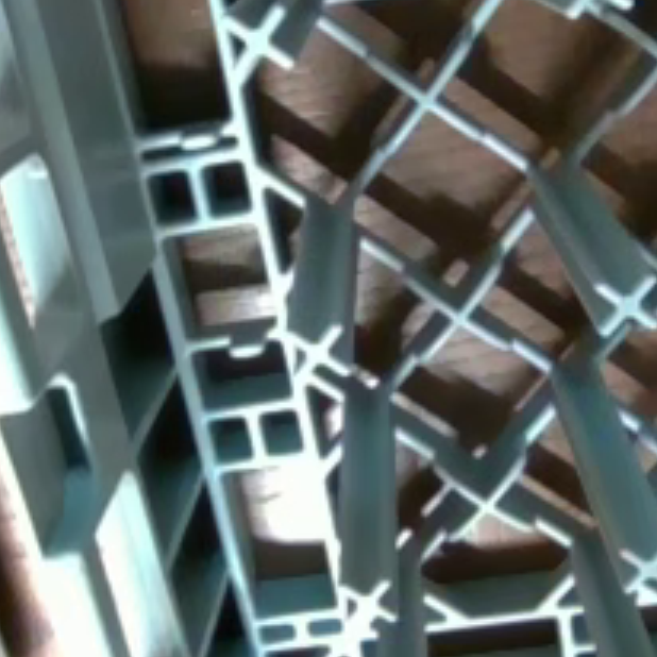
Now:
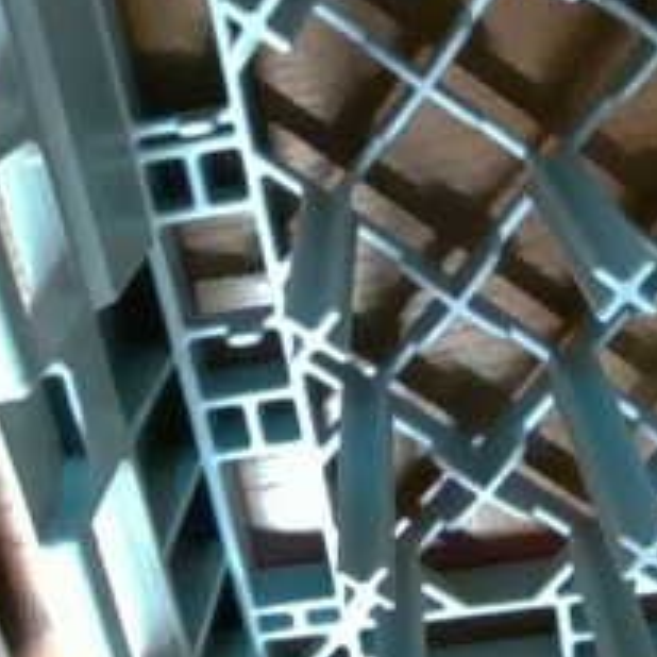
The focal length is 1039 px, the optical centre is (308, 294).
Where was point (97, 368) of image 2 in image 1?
[100, 379]
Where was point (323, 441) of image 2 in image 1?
[325, 453]
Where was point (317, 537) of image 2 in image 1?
[319, 548]
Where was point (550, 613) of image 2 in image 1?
[551, 625]
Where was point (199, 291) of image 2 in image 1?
[202, 303]
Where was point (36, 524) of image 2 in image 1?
[39, 535]
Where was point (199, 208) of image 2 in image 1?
[202, 221]
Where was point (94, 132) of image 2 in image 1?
[97, 145]
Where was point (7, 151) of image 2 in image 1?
[13, 164]
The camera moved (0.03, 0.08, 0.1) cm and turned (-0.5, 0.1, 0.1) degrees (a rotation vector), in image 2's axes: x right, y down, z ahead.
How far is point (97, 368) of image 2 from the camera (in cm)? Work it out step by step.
Same point in image 1: (100, 379)
Lens distortion: small
With the camera's turn undone = (100, 379) rotated by (0.5, -0.1, -0.1) degrees = (98, 370)
Disparity in y = 370 - 368 = 2 px, too small to triangulate
Depth by eye ≈ 21.2 cm
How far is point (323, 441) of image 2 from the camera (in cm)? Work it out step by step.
Same point in image 1: (325, 453)
Lens distortion: small
With the camera's turn undone = (325, 453) rotated by (0.5, -0.1, -0.1) degrees = (323, 444)
Disparity in y = 444 - 441 = 3 px, too small to triangulate
Depth by eye ≈ 27.7 cm
